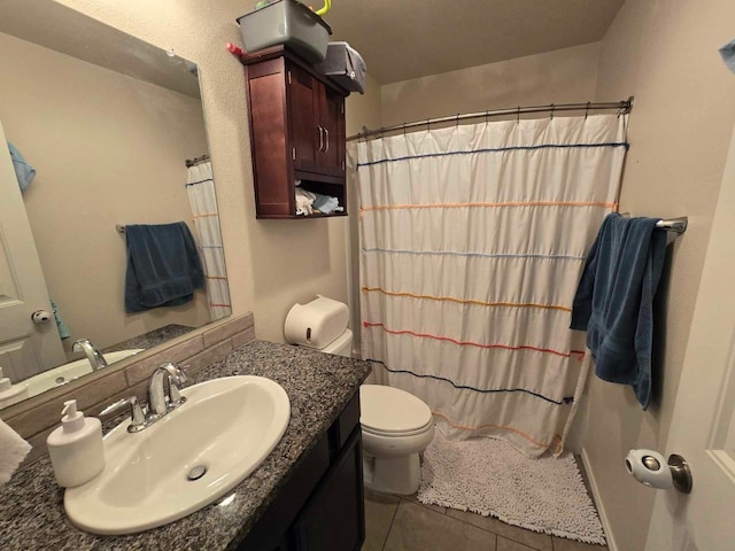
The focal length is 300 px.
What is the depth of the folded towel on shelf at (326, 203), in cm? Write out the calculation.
Opposite edges: (313, 202), (343, 208)
Actual size ≈ 14.8 cm
Size in pixels = √((343 - 313)² + (208 - 202)²) = 31 px
Depth = focal length × actual size / size in pixels = 300 × 14.8 / 31 = 143.2 cm
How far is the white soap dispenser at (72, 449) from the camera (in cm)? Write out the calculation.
Opposite edges: (70, 399), (78, 486)
Actual size ≈ 16.8 cm
Size in pixels = √((78 - 70)² + (486 - 399)²) = 87 px
Depth = focal length × actual size / size in pixels = 300 × 16.8 / 87 = 57.9 cm
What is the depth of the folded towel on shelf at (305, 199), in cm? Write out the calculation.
Opposite edges: (305, 190), (305, 215)
Actual size ≈ 11.2 cm
Size in pixels = 215 - 190 = 25 px
Depth = focal length × actual size / size in pixels = 300 × 11.2 / 25 = 134.4 cm
